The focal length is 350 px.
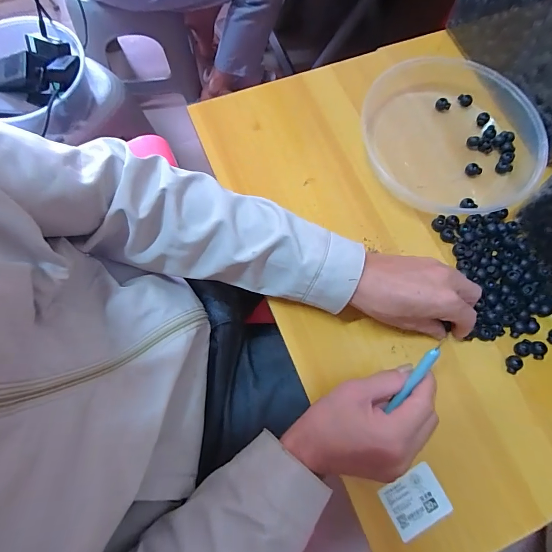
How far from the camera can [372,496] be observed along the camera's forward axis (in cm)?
34.5

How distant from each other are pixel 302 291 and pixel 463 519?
0.274 metres

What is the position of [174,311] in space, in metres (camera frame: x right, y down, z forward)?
(-0.102, 0.035, 0.350)

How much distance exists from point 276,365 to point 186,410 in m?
0.147

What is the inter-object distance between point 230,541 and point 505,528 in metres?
0.267

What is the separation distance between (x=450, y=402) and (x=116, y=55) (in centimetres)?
141.5

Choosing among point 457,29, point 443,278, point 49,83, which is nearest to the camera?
point 443,278

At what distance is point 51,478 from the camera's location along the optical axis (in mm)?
232

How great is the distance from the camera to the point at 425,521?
34.0cm

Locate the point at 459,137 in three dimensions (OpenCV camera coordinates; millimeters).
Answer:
(253, -191, 476)

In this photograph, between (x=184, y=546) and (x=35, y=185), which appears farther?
(x=184, y=546)

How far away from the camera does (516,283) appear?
40.0 cm

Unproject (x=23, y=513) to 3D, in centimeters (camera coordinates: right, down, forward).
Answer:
(-15.1, 14.2, 21.0)

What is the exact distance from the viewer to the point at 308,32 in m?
1.144

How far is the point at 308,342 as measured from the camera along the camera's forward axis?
0.389m

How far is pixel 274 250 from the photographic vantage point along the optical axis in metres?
0.325

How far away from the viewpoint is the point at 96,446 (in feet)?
0.856

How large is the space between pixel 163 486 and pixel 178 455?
28 mm

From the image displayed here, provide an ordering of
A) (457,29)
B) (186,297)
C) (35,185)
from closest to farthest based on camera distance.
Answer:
(35,185) < (186,297) < (457,29)

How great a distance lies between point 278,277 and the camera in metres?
0.346

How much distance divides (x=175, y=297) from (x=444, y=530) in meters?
0.352

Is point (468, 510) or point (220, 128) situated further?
point (220, 128)

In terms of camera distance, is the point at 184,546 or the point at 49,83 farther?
the point at 49,83
